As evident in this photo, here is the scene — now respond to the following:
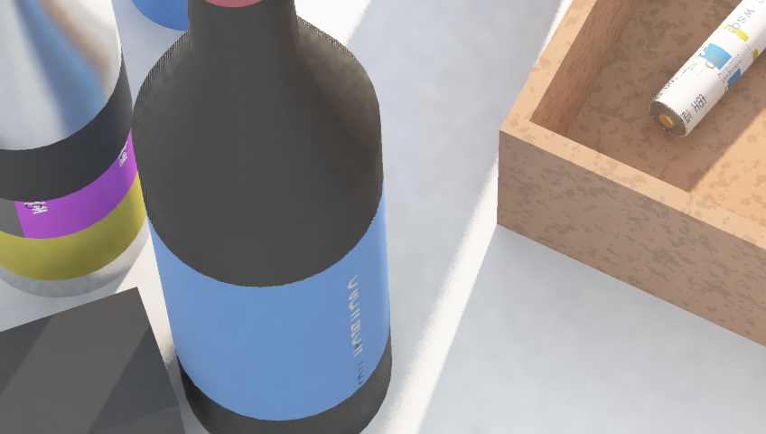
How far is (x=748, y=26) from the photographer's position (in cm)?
111.8

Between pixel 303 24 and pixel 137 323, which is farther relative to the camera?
pixel 137 323

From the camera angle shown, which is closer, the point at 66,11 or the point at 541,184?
the point at 66,11

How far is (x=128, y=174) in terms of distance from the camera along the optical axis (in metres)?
1.055

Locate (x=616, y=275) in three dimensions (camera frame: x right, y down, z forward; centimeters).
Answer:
(8.5, 2.1, 109.6)

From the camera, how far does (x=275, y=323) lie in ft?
3.150

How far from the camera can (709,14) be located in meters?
1.142

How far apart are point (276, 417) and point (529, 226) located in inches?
5.05

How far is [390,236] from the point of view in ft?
3.634

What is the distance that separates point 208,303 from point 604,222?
17.3 cm

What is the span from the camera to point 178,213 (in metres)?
0.906

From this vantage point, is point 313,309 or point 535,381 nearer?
point 313,309

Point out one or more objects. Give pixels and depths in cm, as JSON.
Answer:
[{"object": "battery", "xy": [712, 69], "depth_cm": 111.1}]

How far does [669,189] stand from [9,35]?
23.3 centimetres

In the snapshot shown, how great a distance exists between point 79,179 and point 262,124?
164mm

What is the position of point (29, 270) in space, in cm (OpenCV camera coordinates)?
(-12.6, 1.9, 108.1)

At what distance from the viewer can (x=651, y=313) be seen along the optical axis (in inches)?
42.99

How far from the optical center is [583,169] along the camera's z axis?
1.036m
